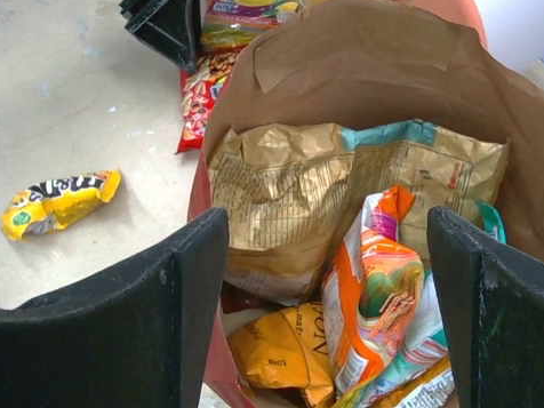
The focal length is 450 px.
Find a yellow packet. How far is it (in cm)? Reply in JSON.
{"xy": [50, 206], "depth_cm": 44.0}
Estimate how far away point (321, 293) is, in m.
0.396
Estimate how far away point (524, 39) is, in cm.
37.0
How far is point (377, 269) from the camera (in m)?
0.310
